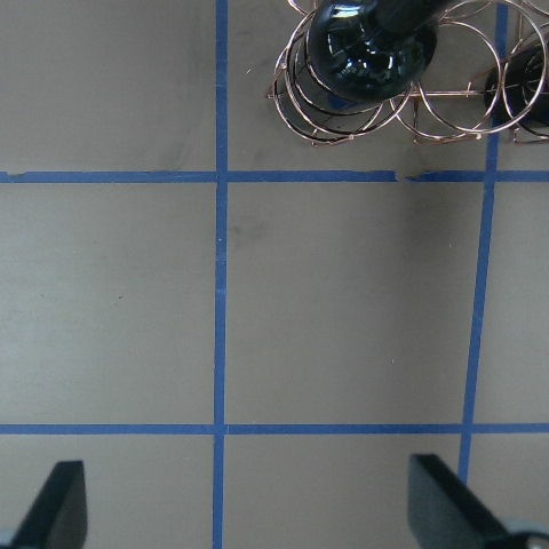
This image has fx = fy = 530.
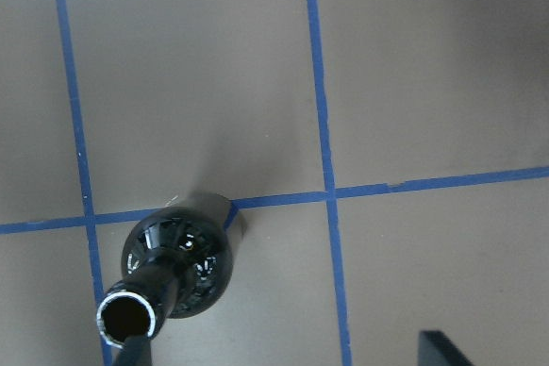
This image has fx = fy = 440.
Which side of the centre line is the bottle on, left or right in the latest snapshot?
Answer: left
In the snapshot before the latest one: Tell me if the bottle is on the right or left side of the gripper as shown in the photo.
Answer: right
